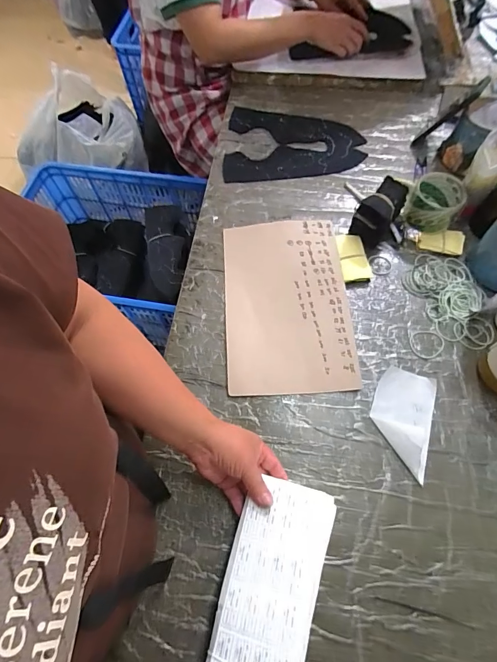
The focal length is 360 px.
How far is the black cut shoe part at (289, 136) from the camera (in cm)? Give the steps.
Edges: (224, 155), (367, 155)
Real size ~ 30.3 cm
Apparent size = 367 - 224 = 143 px
Distance from the camera = focal length * real size / apparent size = 360 * 30.3 / 143 = 76.3 cm
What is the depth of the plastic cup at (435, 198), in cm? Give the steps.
Edges: (450, 174), (420, 230)
Real size ~ 11.5 cm
Apparent size = sqrt((450 - 420)**2 + (230 - 174)**2) = 64 px
Distance from the camera = focal length * real size / apparent size = 360 * 11.5 / 64 = 64.7 cm
